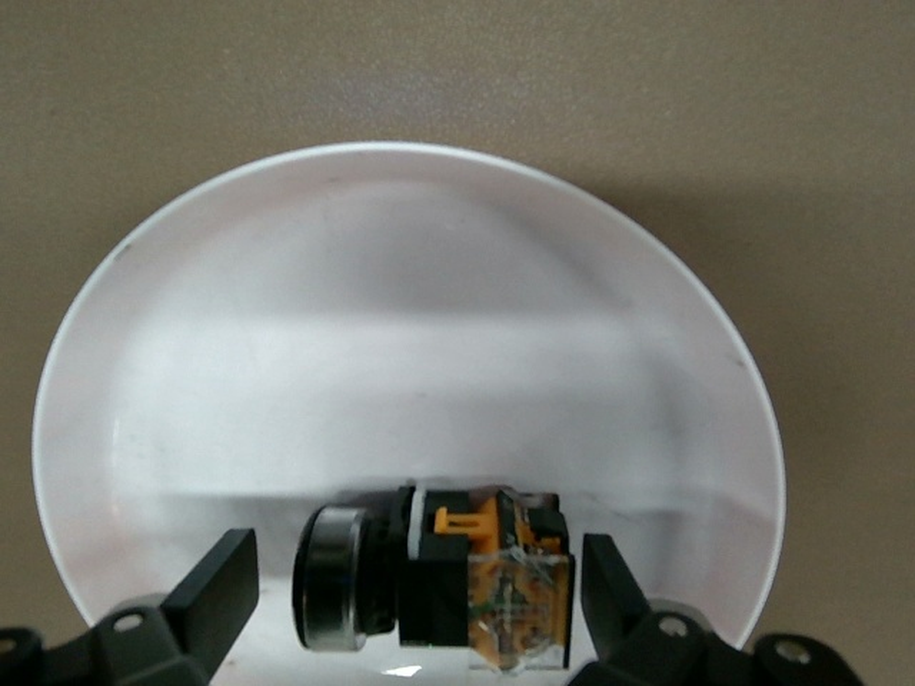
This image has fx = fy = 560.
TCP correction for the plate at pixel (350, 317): left by 0.017 m, up by 0.069 m
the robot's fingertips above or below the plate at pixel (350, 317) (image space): below
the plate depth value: 0.140 m
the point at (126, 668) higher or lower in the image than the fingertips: lower
